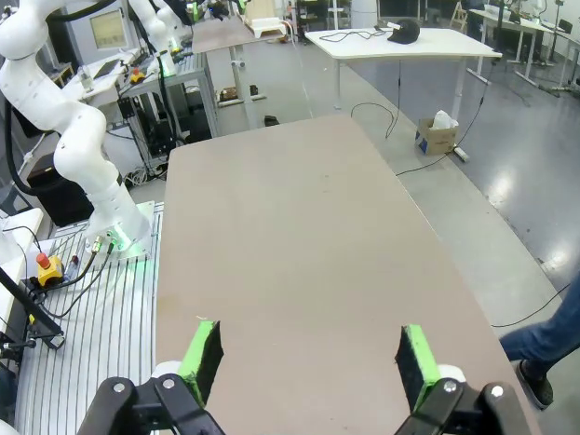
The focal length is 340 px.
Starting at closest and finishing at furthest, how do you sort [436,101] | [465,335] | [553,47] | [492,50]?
[465,335]
[492,50]
[436,101]
[553,47]

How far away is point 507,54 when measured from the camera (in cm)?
396.2

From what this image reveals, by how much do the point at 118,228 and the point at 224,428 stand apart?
661 mm

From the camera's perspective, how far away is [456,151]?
236.6cm

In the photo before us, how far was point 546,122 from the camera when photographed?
8.827 feet

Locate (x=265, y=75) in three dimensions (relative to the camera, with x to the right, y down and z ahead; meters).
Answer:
(-0.293, -1.730, 3.854)

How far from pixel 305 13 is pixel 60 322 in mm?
5136

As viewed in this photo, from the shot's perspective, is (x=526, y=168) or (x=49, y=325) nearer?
(x=49, y=325)

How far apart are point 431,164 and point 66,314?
7.797 feet

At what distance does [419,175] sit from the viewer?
223.7 cm

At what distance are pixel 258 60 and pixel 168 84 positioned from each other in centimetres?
266.8

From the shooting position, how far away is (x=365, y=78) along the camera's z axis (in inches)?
140.67

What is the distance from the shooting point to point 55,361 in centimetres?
66.7

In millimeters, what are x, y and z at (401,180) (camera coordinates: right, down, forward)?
(767, -258, 2214)

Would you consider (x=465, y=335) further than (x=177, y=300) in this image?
No

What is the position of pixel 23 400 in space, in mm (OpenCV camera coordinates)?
(-697, 471, 578)

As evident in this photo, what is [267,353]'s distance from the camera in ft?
1.757

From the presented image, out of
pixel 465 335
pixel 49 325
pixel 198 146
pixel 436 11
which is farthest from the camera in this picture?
pixel 436 11

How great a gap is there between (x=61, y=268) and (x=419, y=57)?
1922 millimetres

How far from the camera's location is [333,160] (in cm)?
90.3

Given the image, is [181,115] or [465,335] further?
[181,115]

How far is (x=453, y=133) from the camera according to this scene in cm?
229.6

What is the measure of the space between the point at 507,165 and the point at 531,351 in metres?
1.797
